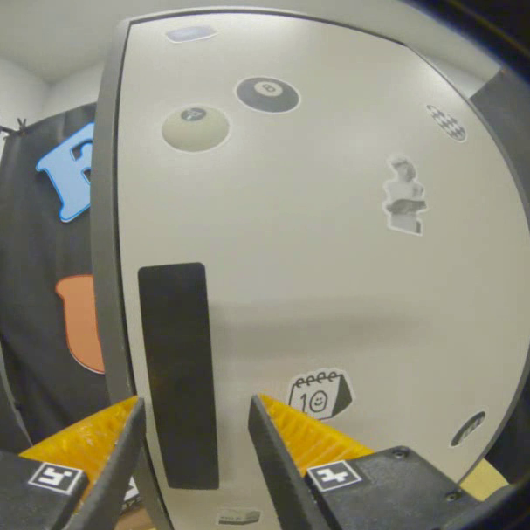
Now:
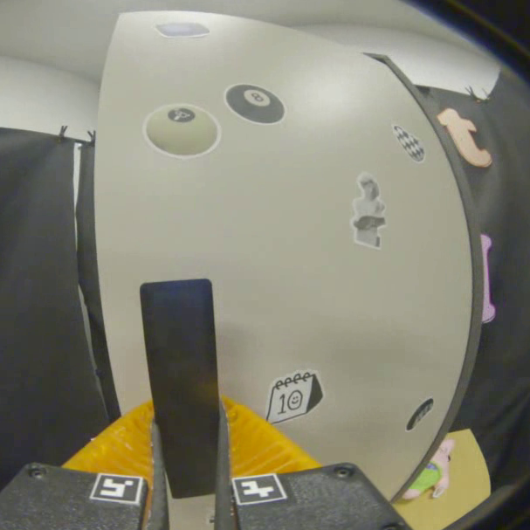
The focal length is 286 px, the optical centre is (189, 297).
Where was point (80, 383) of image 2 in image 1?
[0, 414]
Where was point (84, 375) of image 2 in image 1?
[3, 404]
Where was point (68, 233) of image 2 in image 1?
out of view
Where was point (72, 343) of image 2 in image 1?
out of view
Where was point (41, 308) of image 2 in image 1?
out of view
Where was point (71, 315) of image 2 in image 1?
out of view
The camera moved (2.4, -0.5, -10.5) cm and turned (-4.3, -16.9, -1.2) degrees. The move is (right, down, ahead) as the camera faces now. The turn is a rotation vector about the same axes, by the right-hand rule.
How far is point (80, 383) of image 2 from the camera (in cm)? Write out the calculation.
In image 1: (0, 414)
Lens distortion: too large to triangulate
Estimated depth ≈ 118.4 cm
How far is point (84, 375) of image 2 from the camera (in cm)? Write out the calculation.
In image 1: (3, 404)
Lens distortion: too large to triangulate
Estimated depth ≈ 120.5 cm
